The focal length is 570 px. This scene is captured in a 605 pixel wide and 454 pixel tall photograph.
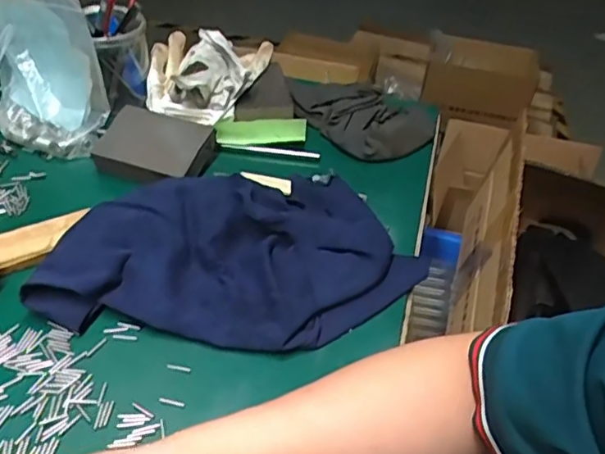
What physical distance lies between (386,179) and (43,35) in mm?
369

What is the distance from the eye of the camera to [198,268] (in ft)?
1.492

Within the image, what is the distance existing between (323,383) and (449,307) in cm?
49.8

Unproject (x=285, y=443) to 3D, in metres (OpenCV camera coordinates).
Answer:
(-0.009, 0.115, 0.302)

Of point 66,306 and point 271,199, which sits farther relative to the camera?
point 271,199

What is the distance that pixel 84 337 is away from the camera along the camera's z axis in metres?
0.412

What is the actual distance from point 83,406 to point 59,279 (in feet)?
0.307

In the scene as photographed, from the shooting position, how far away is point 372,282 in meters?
0.454

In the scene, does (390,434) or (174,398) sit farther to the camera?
(174,398)

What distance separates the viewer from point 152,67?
634 millimetres

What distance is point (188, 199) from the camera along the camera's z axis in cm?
48.2

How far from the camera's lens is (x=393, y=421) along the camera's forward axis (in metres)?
0.318

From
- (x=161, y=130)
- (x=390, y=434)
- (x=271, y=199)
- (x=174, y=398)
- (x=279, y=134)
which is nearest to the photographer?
(x=390, y=434)

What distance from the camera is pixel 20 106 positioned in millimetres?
585

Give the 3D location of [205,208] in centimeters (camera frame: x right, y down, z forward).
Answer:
(-8.3, -1.6, 48.5)

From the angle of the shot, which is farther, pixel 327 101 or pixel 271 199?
pixel 327 101

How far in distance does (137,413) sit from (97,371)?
1.75 inches

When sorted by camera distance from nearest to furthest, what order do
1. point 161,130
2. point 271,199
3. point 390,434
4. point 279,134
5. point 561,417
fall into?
point 561,417, point 390,434, point 271,199, point 161,130, point 279,134

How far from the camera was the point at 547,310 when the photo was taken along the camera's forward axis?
74.6 cm

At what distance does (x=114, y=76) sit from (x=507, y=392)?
0.507 meters

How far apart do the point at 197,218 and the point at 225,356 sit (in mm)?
129

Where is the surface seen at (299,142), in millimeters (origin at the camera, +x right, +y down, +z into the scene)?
(-3, -90, 602)

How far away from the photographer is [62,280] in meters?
0.408
